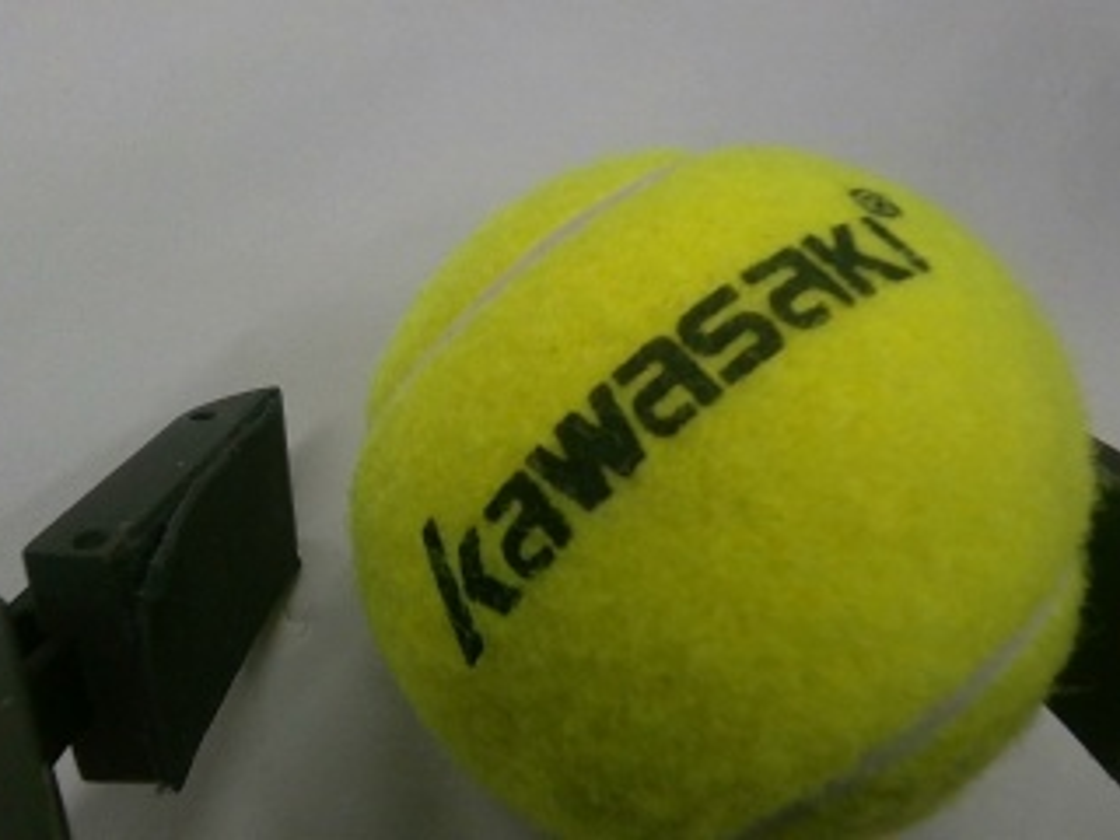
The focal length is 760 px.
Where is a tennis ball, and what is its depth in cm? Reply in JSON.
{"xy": [726, 481], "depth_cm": 4.1}
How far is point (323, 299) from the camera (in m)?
0.118
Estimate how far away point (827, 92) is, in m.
0.162
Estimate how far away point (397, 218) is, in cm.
12.7
